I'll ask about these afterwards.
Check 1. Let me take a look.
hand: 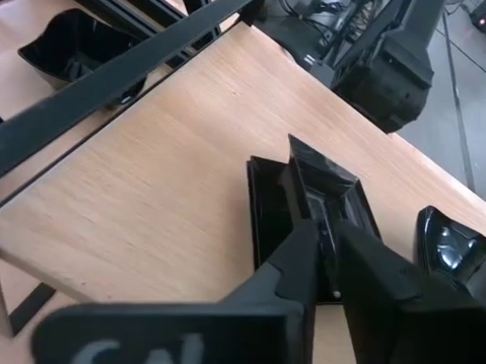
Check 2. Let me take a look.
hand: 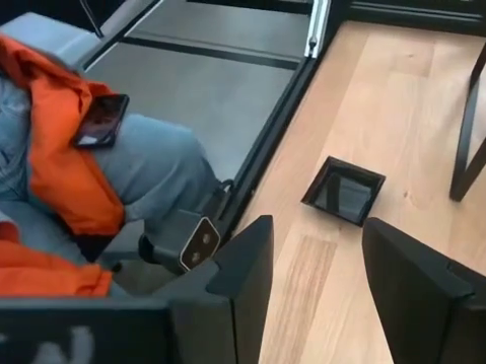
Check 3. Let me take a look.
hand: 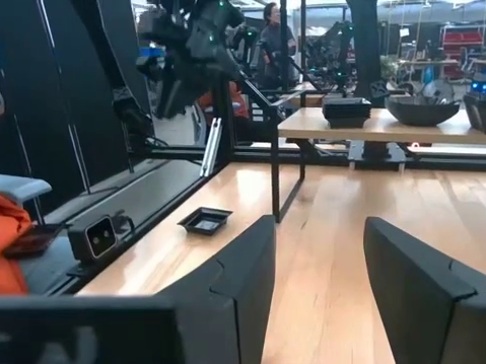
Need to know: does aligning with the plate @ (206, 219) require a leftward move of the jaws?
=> Yes.
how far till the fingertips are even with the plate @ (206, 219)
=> 364 mm.
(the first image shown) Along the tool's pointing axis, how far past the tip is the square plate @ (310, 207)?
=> 24 mm.
